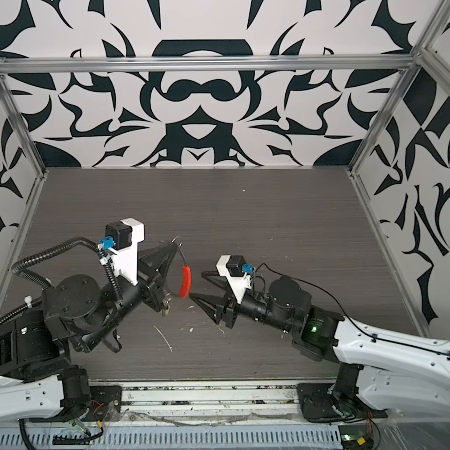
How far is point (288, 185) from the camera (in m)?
1.24
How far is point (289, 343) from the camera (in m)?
0.84
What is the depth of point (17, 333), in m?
0.44
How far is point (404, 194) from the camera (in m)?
1.00
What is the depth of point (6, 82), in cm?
100.3
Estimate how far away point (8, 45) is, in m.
0.92
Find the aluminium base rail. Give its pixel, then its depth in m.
(144, 400), 0.763 m
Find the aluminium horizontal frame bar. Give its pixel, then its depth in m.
(234, 62), 0.932 m
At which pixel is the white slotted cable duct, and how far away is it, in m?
(225, 434), 0.719 m
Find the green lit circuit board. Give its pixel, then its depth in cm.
(356, 441), 71.0 cm
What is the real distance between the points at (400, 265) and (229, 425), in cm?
70.9
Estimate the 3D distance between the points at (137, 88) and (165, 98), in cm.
9.3
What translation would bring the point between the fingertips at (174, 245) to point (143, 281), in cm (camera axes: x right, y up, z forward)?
-4.3, -4.0, -9.0
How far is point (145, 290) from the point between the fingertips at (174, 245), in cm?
10.8
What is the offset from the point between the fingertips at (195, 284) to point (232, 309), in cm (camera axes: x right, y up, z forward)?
6.4, -2.5, -8.9
